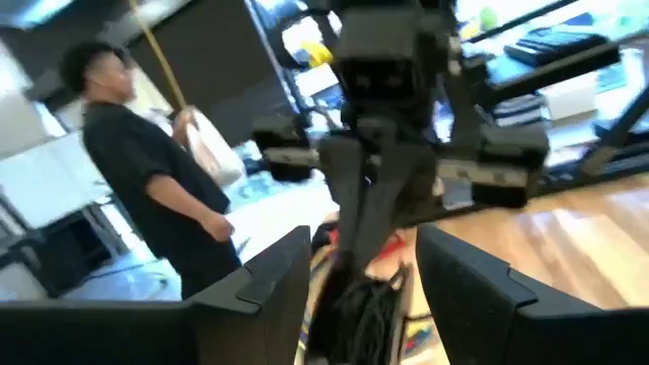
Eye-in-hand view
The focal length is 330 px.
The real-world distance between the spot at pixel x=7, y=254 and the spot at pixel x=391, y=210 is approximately 333.6 cm.
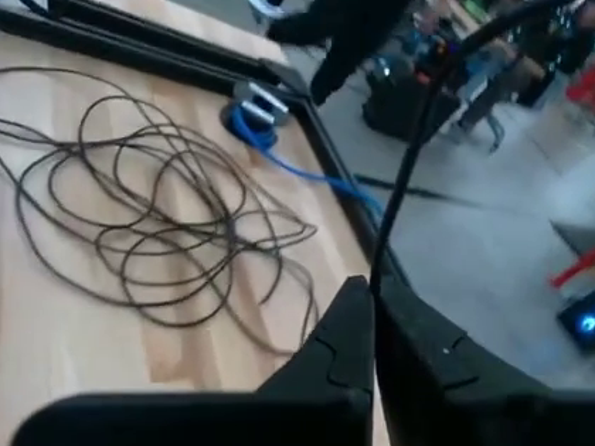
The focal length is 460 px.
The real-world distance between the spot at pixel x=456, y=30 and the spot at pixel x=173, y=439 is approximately 356.9 cm.
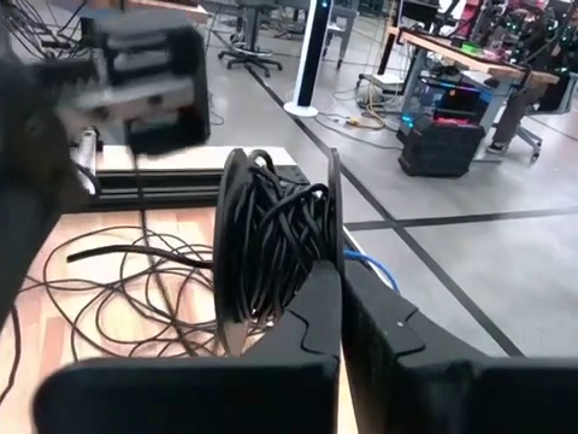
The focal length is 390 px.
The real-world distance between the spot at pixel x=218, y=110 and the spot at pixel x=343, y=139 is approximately 101.6 cm.
